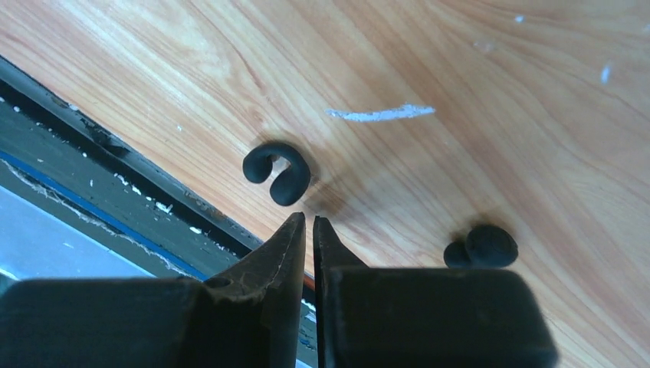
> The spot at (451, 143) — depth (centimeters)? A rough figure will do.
10 cm.
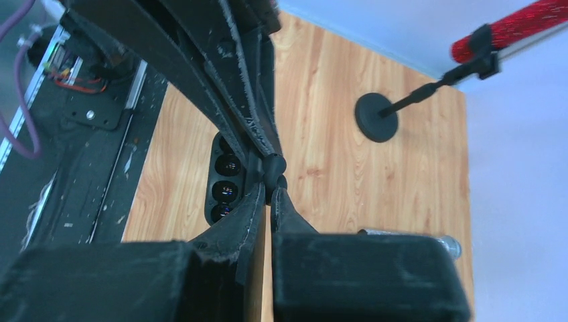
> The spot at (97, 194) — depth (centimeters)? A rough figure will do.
40 cm.
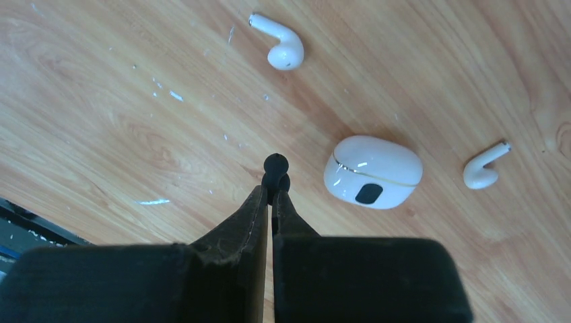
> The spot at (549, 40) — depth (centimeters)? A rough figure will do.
13 cm.
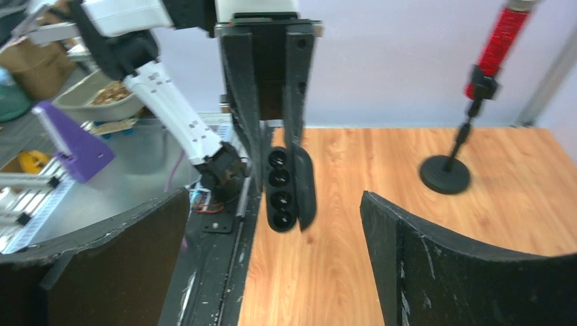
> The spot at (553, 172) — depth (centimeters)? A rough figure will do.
64 cm.
